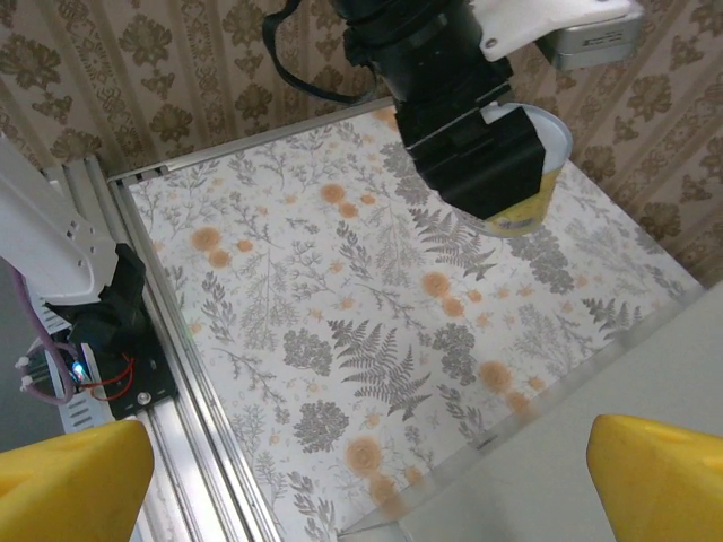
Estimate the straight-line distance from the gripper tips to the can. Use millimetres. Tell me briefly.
Estimated at 253 mm.
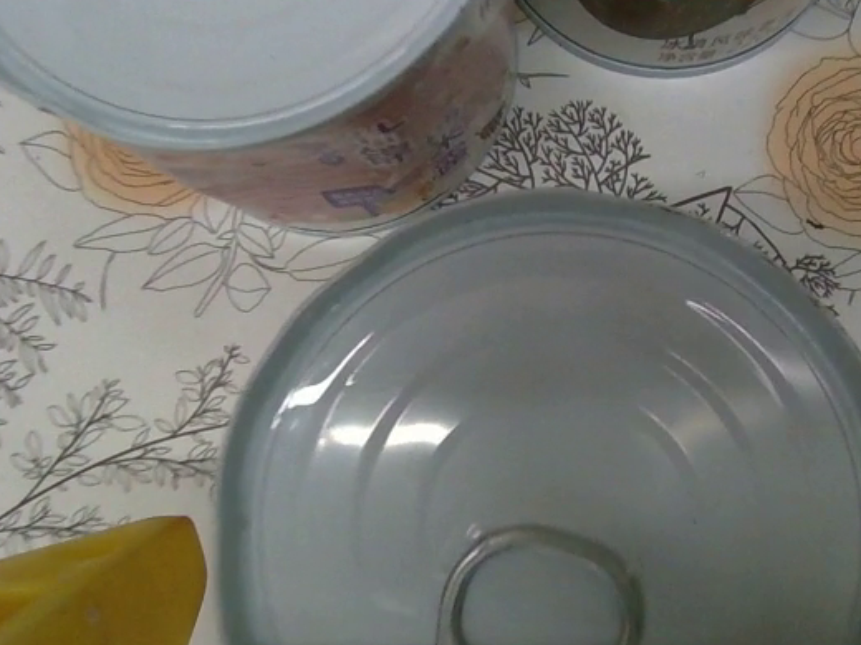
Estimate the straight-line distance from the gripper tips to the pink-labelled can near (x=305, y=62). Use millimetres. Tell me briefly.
Estimated at 70 mm.
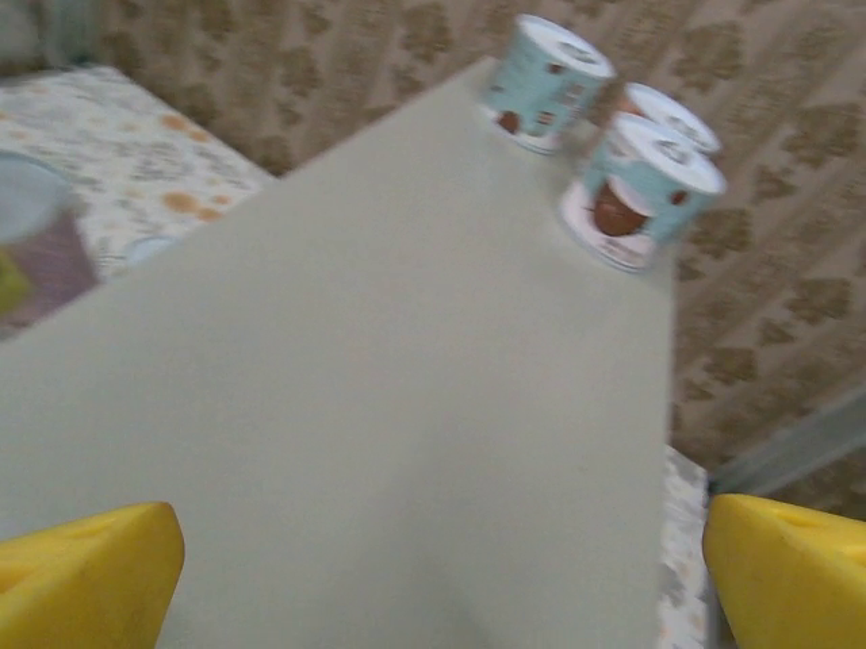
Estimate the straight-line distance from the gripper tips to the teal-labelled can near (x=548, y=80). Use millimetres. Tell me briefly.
Estimated at 327 mm.
